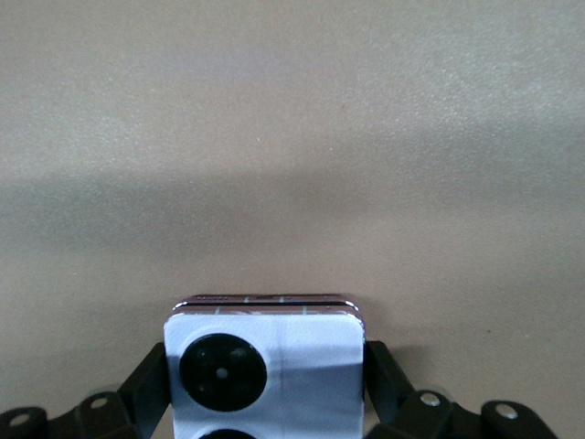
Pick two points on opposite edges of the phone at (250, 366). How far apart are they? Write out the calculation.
True size ≈ 7.1 cm
Edges: (168, 366), (362, 366)
Size in pixels = 362 - 168 = 194 px
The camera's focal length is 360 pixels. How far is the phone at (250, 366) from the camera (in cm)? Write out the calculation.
Depth = focal length * true size / size in pixels = 360 * 7.1 / 194 = 13.2 cm
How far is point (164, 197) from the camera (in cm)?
13.2
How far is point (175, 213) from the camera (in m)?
0.134
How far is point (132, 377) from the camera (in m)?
0.121
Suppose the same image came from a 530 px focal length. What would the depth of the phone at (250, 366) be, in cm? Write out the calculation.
Depth = focal length * true size / size in pixels = 530 * 7.1 / 194 = 19.4 cm
